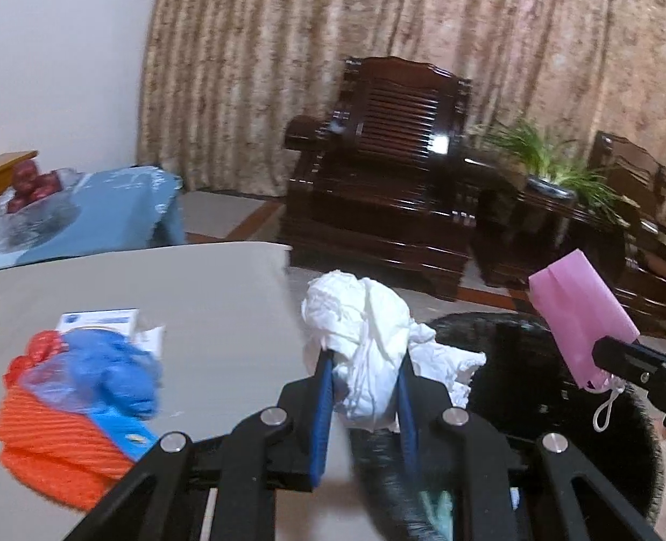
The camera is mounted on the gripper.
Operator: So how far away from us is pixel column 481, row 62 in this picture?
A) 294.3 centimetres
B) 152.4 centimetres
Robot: B) 152.4 centimetres
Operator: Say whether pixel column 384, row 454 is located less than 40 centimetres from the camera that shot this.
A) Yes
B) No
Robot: A) Yes
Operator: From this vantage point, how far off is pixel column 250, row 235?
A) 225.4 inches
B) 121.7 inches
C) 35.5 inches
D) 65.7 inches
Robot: D) 65.7 inches
